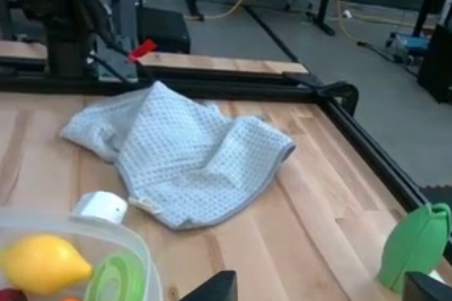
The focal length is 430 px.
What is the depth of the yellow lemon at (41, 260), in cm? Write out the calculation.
True span ≈ 4.3 cm
Endpoints: (31, 236), (56, 293)
Span in the image = √((56 - 31)² + (293 - 236)²) = 62 px
Distance = focal length · true span / span in the image = 430 · 4.3 / 62 = 29.8 cm
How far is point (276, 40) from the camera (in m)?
3.92
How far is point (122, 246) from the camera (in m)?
0.32
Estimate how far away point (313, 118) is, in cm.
66.7
